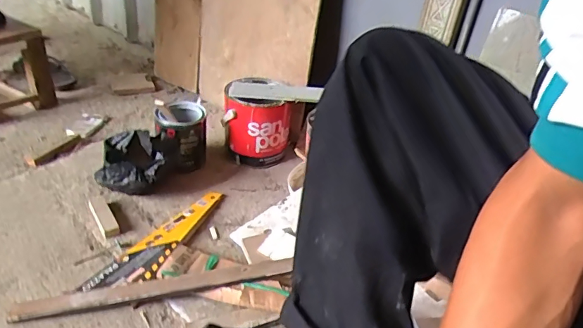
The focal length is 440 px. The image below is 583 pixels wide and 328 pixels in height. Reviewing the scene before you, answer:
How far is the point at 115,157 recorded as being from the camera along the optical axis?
0.859 meters

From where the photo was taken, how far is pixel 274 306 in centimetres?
67.0

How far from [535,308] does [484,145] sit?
0.582 feet

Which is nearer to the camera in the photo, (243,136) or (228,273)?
(228,273)

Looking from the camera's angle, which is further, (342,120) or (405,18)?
(405,18)

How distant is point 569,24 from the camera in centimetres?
24.9

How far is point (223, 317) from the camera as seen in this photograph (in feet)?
2.205

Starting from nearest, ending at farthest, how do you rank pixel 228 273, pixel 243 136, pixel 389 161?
pixel 389 161 → pixel 228 273 → pixel 243 136

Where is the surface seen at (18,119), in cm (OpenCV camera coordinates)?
(-70.0, -11.5, 114.1)

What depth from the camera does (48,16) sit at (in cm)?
172.3

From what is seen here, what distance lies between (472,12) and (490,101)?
0.468 meters

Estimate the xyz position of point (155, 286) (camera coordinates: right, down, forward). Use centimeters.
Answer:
(-20.7, 18.7, 67.8)

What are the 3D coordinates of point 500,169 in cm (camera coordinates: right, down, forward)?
(19.7, 0.5, 41.9)

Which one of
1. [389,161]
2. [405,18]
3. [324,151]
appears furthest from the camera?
[405,18]

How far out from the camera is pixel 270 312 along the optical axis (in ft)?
2.192

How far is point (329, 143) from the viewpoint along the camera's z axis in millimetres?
467

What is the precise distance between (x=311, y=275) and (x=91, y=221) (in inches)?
19.66

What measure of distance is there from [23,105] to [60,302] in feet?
2.383

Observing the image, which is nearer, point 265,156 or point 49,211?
point 49,211

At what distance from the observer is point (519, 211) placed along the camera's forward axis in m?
0.296

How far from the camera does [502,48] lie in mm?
806

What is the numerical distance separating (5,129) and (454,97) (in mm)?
1093

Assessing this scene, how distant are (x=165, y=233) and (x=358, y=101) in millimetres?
523
